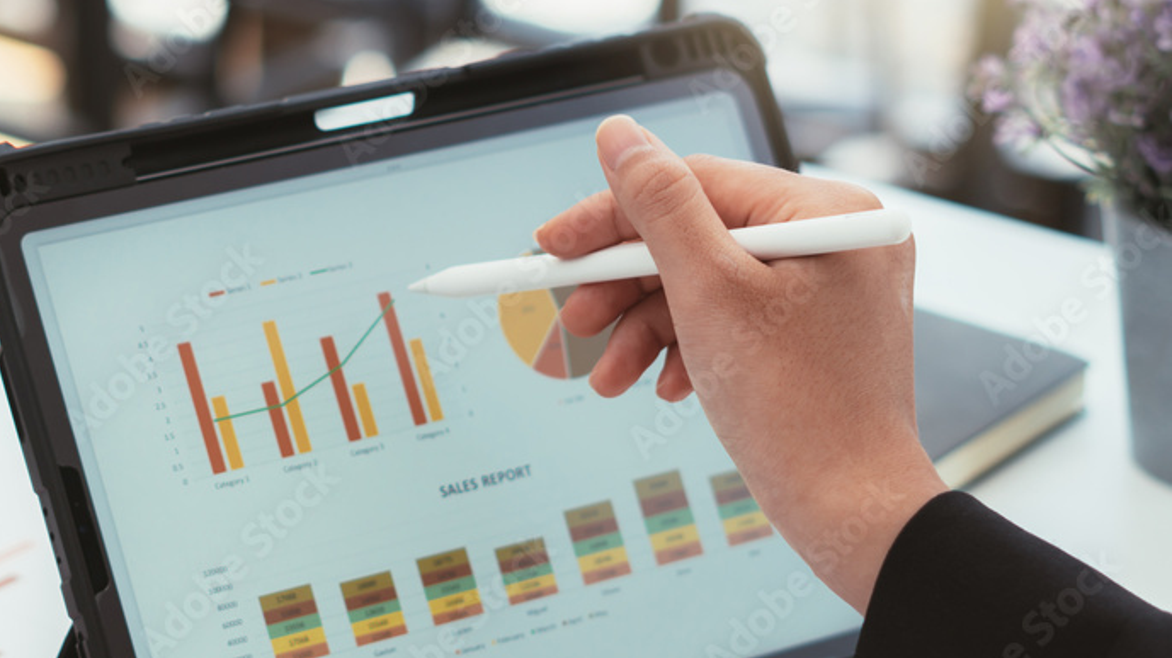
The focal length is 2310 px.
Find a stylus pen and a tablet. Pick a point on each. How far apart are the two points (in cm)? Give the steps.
Stylus pen: at (642, 257), depth ≈ 65.7 cm
Tablet: at (375, 446), depth ≈ 69.5 cm
Gap in the image plane ≈ 9.3 cm
Depth gap = 69.5 − 65.7 = 3.8 cm
Distance = √(gap in the image plane² + depth gap²) = √(9.3² + 3.8²) = 10.0 cm
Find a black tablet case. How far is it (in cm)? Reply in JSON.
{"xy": [250, 133], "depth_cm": 69.9}
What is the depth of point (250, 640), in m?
0.672
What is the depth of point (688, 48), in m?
0.743
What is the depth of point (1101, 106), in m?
0.755
